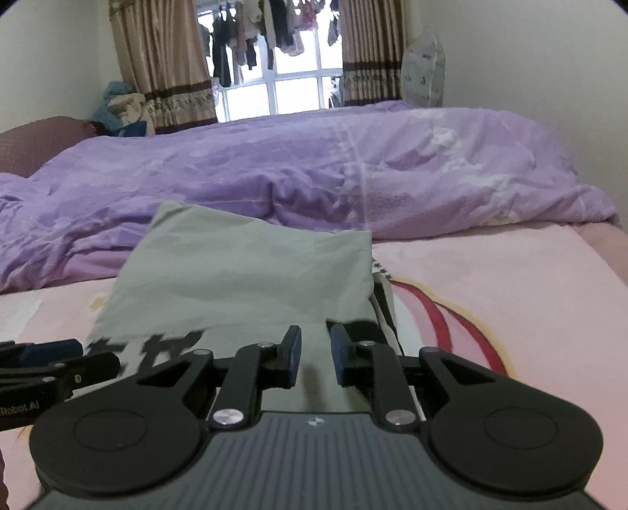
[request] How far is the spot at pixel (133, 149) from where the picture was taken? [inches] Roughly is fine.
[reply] approximately 50 inches
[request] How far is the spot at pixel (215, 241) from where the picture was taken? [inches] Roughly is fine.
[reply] approximately 11 inches
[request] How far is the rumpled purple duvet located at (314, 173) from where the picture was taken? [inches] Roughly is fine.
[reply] approximately 16 inches
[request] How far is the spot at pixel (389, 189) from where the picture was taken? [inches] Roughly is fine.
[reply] approximately 14 inches
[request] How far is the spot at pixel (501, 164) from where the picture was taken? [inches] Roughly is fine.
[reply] approximately 17 inches
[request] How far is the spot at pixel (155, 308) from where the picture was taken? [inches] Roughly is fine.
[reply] approximately 8 inches
